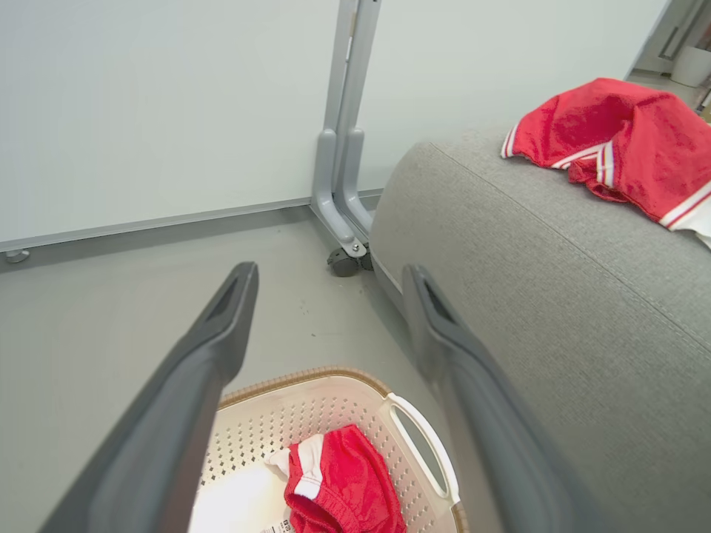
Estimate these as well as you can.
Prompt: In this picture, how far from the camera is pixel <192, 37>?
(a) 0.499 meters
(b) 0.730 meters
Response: a

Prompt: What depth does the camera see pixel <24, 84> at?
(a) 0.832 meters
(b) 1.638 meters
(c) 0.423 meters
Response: c

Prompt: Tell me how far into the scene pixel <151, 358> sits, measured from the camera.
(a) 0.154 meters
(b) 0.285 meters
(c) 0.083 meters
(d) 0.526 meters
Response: d

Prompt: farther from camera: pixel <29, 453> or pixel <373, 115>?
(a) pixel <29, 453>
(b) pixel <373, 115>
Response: b

